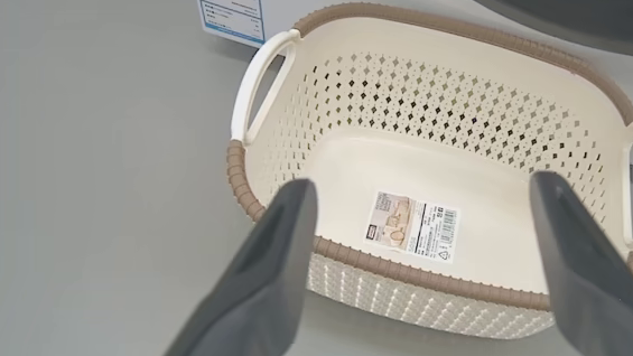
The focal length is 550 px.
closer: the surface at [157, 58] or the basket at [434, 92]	the basket at [434, 92]
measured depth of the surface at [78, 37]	57.9 centimetres
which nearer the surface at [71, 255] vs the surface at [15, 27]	the surface at [71, 255]
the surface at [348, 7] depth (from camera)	42.3 centimetres
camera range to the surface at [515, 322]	33.6 centimetres
